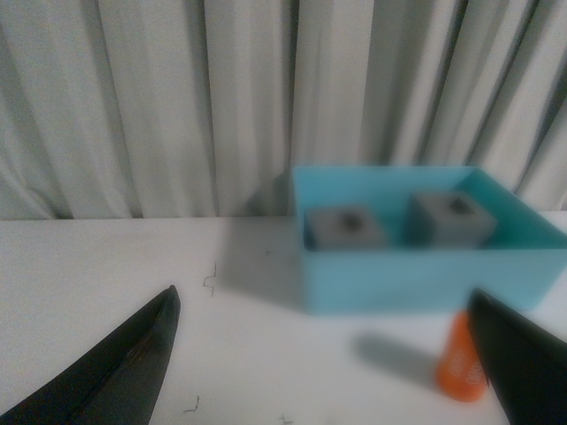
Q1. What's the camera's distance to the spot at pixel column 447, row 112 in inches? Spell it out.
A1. twenty-one inches

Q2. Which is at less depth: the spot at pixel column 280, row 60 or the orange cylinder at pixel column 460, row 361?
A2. the orange cylinder at pixel column 460, row 361

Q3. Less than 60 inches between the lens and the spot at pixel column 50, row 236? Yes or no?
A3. yes

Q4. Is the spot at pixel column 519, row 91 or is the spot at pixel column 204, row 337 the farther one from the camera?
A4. the spot at pixel column 519, row 91

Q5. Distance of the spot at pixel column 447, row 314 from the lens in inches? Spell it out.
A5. seventeen inches

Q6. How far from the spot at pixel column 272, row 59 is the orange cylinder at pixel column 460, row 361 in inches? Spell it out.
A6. seventeen inches

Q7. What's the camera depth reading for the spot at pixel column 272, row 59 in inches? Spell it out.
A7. nineteen inches

